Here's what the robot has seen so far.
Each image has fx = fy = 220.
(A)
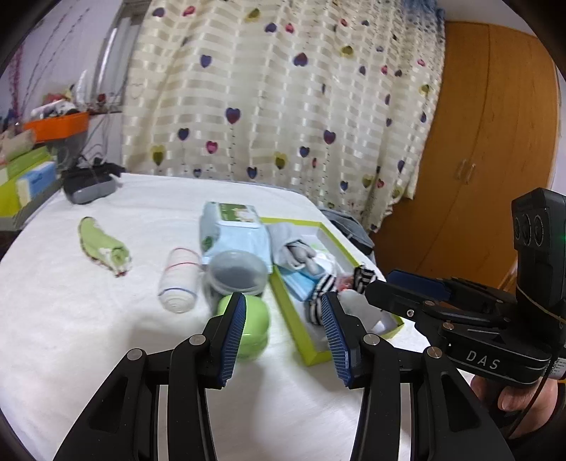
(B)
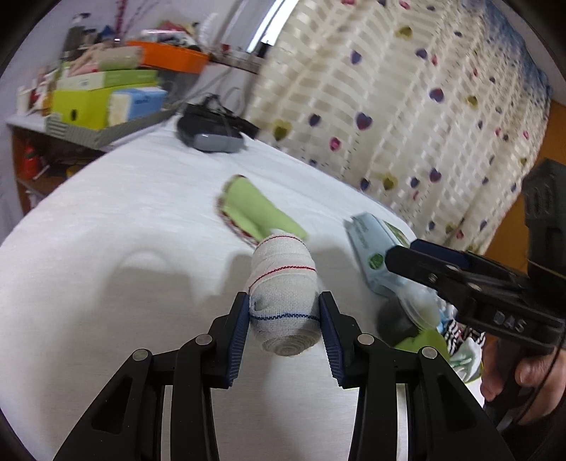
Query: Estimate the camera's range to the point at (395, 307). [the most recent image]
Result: 21.6 cm
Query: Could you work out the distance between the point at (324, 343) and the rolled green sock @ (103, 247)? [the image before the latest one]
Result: 30.8 cm
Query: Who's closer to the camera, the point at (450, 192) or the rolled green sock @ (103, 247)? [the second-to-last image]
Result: The rolled green sock @ (103, 247)
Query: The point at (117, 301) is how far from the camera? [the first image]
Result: 20.5 cm
